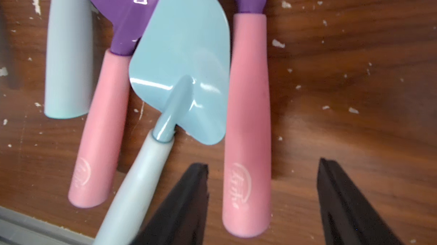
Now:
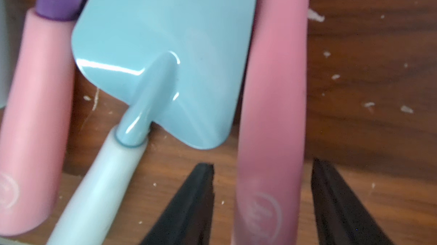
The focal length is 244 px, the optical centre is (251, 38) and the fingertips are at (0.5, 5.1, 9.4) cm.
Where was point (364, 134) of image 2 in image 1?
[326, 132]
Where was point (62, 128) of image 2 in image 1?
[119, 129]
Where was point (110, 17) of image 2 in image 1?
[151, 51]
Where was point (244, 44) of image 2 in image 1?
[227, 67]
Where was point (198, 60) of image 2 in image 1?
[204, 78]
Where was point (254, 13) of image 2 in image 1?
[230, 45]
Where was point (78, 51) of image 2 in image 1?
[132, 75]
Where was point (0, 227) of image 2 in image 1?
[77, 200]
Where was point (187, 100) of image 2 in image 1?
[198, 108]
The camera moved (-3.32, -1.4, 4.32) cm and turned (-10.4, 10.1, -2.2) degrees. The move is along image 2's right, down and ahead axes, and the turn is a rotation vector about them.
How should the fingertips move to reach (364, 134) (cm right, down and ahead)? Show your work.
Same point in image 1: (326, 132)
Lens distortion: small
Without the rotation = (326, 132) rotated by (10.4, -10.1, 2.2) degrees = (276, 83)
Shift in x = 276 - 364 = -88 px
Pixels from centre = 276 - 251 = 25 px
Depth = (focal length * move right - pixels from centre * move ahead) / shift = (244 * (-3.32) - 25 * 4.32) / (-88) = (-810.08 - 108) / (-88) = -918.08 / (-88) = 10.4 cm
Right of the camera ≈ 4.8 cm
Down from the camera ≈ 3.8 cm
From the fingertips = (right, down, depth) - fingertips = (4.8, 3.8, 10.4) - (0.5, 5.1, 9.4) = (4.3, -1.3, 1.0) cm
Between the fingers? maybe
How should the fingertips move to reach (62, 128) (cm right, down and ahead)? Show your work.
Same point in image 1: (119, 129)
Lens distortion: small
Without the rotation = (119, 129) rotated by (10.4, -10.1, 2.2) degrees = (63, 83)
Shift in y = 83 - 128 = -45 px
Pixels from centre = 83 - 38 = 45 px
Depth = (focal length * move down - pixels from centre * move ahead) / shift = (244 * (-1.4) - 45 * 4.32) / (-45) = (-341.6 - 194.4) / (-45) = -536 / (-45) = 11.9 cm
Right of the camera ≈ -9.3 cm
Down from the camera ≈ 4.1 cm
From the fingertips = (right, down, depth) - fingertips = (-9.3, 4.1, 11.9) - (0.5, 5.1, 9.4) = (-9.8, -1.0, 2.5) cm
Between the fingers? no
